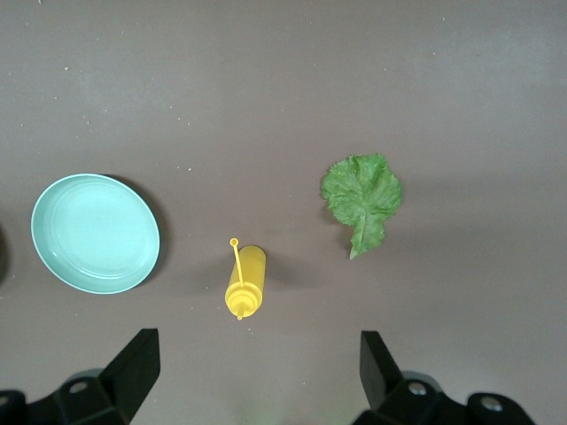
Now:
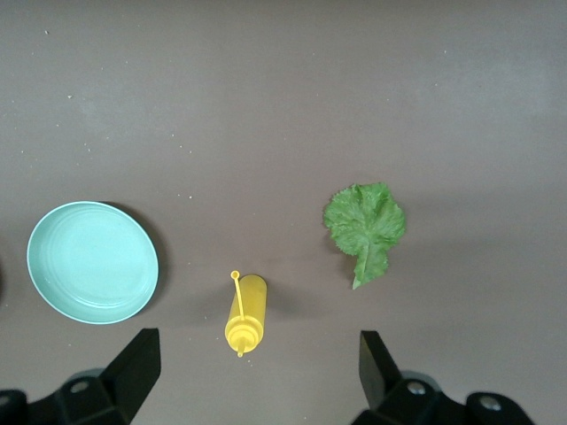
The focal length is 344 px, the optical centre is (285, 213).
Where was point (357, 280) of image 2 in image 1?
[354, 250]
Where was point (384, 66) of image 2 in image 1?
[381, 35]
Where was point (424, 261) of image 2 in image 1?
[420, 231]
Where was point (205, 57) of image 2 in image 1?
[202, 27]
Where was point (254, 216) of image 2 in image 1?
[253, 187]
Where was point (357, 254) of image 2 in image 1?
[354, 224]
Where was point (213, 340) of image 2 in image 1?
[215, 309]
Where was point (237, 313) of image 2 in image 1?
[237, 280]
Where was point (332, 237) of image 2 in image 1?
[330, 208]
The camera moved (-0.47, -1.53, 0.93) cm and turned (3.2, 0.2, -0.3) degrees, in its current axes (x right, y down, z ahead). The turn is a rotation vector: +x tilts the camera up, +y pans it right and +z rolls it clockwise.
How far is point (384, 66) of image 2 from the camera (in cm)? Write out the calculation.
Same point in image 1: (381, 35)
Lens distortion: small
With the camera's turn undone = (381, 35) rotated by (-3.2, -0.2, 0.3) degrees = (378, 59)
Shift in y = 59 − 66 = -7 px, too small to triangulate
Estimated depth ≈ 49.1 cm
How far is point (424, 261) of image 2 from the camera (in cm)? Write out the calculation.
Same point in image 1: (420, 231)
Lens distortion: small
With the camera's turn undone = (420, 231) rotated by (-3.2, -0.2, 0.3) degrees = (419, 251)
Shift in y = 251 − 261 = -10 px
Pixels from centre = 251 − 213 = 38 px
Depth = (focal length × move down − pixels from centre × move ahead) ÷ shift = (344 × (-1.53) − 38 × 0.93) ÷ (-10) = (-526.32 − 35.34) ÷ (-10) = -561.66 ÷ (-10) = 56.2 cm
